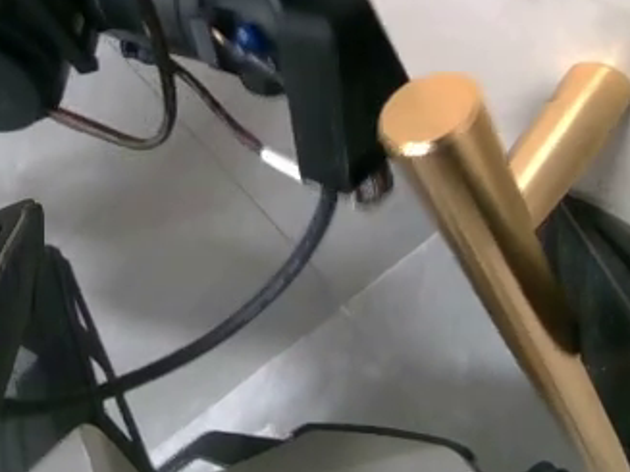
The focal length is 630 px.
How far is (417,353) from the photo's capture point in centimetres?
89.1

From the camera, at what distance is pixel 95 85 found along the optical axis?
62.8 centimetres

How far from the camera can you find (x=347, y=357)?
95.5 cm

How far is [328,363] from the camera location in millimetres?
981

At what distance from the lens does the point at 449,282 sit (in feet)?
3.02

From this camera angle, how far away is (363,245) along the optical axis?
2.935ft

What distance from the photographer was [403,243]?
0.92m

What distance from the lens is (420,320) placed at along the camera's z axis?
909 mm
